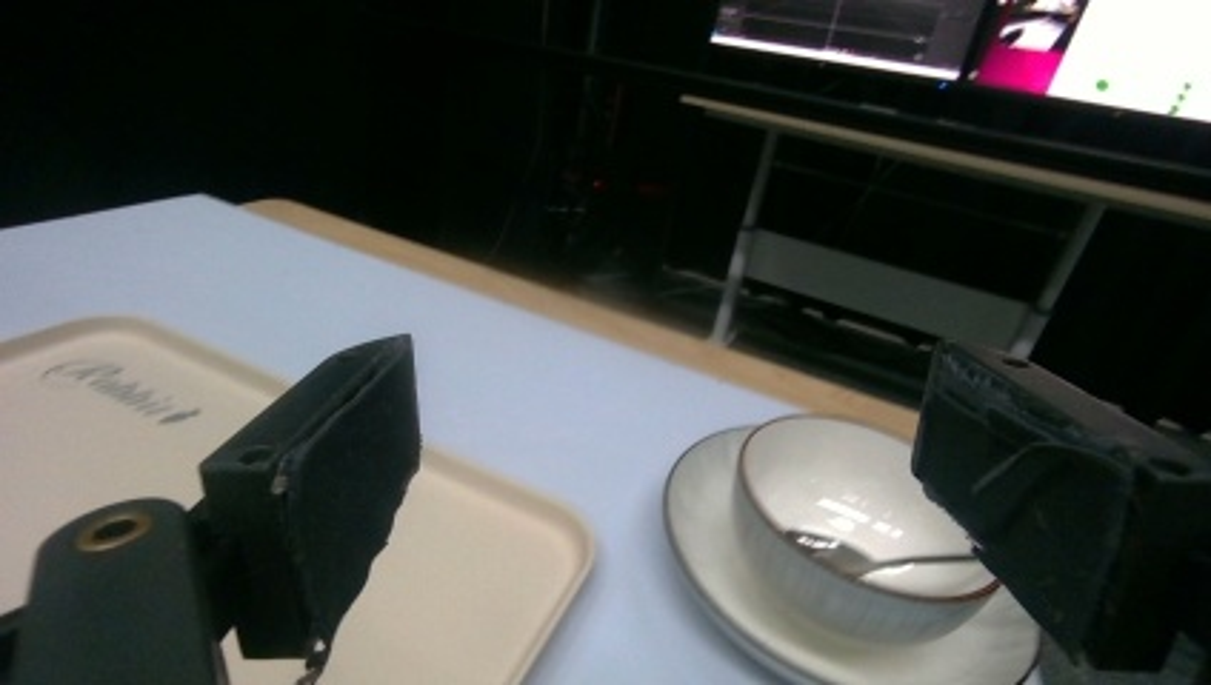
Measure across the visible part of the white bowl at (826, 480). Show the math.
Real span: about 11.3 cm
Edges: (776, 420), (918, 640)
Span in the image = sqrt((918 - 776)^2 + (640 - 420)^2) = 262 px
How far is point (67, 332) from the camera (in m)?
0.398
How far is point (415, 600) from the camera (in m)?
0.273
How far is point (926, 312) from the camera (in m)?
1.665
